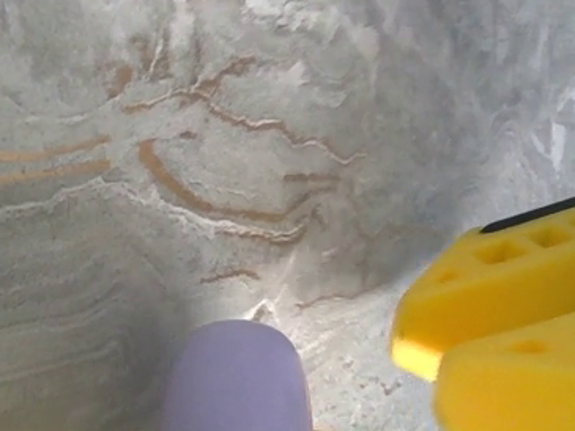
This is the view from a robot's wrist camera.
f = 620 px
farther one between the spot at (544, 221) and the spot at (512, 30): spot at (512, 30)
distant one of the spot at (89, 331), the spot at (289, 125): spot at (289, 125)
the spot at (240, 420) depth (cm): 7.1
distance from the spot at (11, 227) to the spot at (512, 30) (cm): 19.5
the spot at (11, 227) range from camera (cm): 7.8
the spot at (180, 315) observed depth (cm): 10.9
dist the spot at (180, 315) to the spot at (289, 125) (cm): 4.4
